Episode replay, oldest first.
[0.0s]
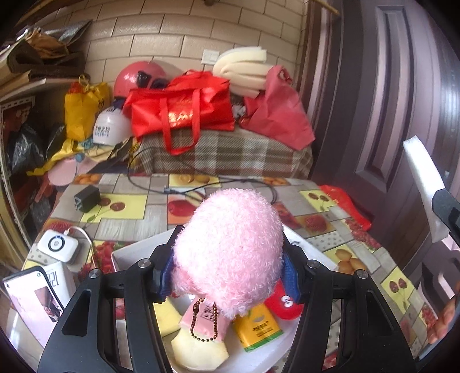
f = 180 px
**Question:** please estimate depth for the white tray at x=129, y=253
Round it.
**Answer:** roughly 0.23 meters

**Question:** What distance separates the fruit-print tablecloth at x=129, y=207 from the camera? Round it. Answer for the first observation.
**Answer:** roughly 0.37 meters

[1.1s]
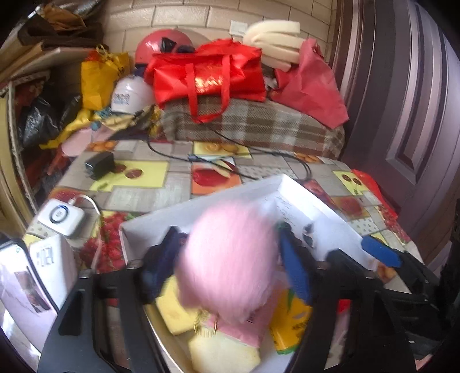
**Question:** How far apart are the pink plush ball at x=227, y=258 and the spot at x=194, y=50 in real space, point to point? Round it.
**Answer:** roughly 0.70 meters

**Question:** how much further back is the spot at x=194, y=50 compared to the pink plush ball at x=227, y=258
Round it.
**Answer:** roughly 0.42 meters

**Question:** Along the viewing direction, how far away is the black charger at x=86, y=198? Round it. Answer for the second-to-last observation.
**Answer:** roughly 0.31 meters

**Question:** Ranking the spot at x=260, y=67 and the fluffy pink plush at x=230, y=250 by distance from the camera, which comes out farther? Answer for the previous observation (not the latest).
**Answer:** the spot at x=260, y=67

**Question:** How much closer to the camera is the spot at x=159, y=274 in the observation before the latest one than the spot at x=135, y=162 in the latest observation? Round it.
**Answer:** 0.29 meters

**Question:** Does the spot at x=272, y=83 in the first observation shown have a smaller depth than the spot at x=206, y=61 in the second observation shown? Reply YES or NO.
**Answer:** NO

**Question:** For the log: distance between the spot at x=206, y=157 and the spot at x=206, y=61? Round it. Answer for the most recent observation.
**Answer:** roughly 0.32 meters

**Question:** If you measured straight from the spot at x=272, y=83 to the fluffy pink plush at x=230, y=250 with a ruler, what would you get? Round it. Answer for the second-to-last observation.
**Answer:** roughly 0.66 meters

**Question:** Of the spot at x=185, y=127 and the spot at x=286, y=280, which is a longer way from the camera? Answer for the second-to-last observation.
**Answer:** the spot at x=185, y=127

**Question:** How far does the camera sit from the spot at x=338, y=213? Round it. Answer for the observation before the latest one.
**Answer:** roughly 0.48 meters

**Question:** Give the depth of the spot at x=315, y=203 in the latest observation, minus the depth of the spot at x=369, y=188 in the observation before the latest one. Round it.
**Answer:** -0.32 meters

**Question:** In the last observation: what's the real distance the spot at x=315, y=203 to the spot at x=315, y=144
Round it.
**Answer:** roughly 0.40 meters

